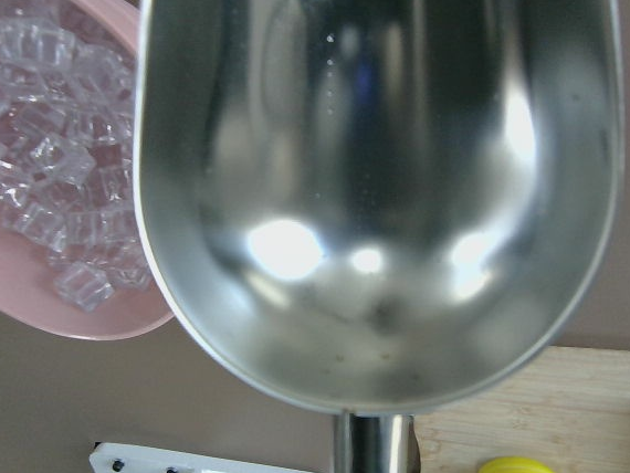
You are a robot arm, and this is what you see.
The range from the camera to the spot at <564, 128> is 13.6 cm.
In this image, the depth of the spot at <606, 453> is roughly 34.4 cm.
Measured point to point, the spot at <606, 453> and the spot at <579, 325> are 10.0 cm apart.
